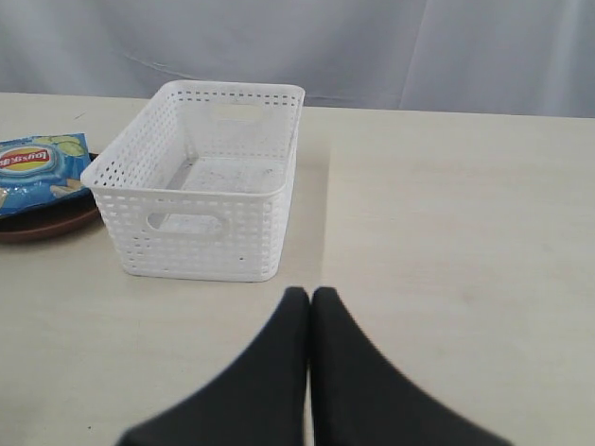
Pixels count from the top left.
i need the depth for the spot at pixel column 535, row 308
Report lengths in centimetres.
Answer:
I'd say 36.6 cm.
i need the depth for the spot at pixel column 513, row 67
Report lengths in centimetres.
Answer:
I'd say 93.1 cm.
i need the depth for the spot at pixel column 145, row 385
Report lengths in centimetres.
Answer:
I'd say 30.8 cm.
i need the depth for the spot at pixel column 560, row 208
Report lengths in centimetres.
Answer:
I'd say 47.5 cm.
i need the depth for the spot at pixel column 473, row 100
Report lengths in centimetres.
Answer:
I'd say 99.4 cm.
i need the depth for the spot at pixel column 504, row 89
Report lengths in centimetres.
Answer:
I'd say 96.0 cm.
